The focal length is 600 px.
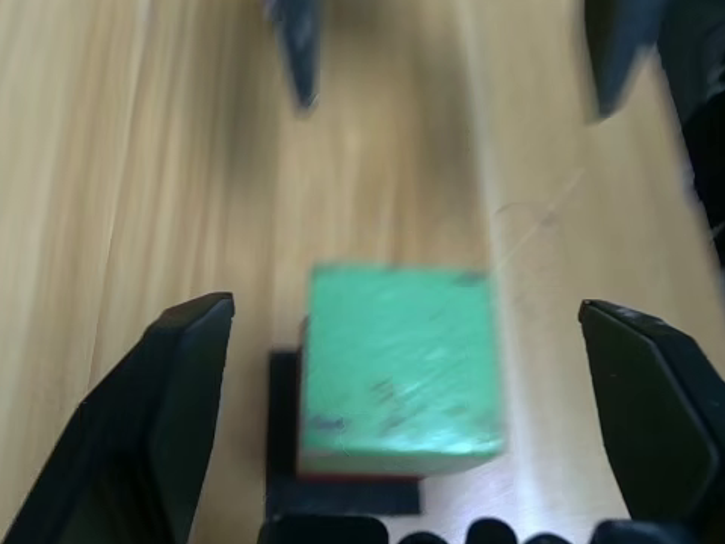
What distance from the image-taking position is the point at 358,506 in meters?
0.188

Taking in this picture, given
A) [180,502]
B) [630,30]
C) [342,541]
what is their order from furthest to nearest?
1. [630,30]
2. [180,502]
3. [342,541]

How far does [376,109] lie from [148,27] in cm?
10.9

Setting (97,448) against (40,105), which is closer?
(97,448)

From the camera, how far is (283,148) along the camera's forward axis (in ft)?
0.805

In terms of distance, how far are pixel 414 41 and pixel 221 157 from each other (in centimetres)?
10.7

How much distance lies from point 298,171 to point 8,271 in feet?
0.367

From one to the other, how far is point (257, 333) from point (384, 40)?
152 mm

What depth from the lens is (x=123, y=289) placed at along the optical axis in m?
0.213

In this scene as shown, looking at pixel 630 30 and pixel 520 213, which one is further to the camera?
pixel 520 213

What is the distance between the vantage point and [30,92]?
24.6cm

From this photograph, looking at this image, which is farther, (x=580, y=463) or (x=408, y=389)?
(x=580, y=463)

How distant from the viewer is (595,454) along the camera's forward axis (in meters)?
0.201

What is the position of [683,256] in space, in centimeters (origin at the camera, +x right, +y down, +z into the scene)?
(13.0, -0.6, 23.9)

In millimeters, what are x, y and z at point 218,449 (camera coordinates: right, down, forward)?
(-47, 58, 192)

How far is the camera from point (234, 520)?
0.598 ft

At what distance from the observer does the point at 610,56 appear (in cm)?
14.9

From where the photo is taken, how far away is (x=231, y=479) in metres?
0.188

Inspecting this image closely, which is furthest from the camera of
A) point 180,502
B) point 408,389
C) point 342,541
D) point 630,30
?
point 630,30

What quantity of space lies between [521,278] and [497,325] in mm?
23

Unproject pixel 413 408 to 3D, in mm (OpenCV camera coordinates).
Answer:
(11, 28, 123)

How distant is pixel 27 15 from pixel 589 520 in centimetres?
30.3

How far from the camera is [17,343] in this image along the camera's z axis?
7.88 inches
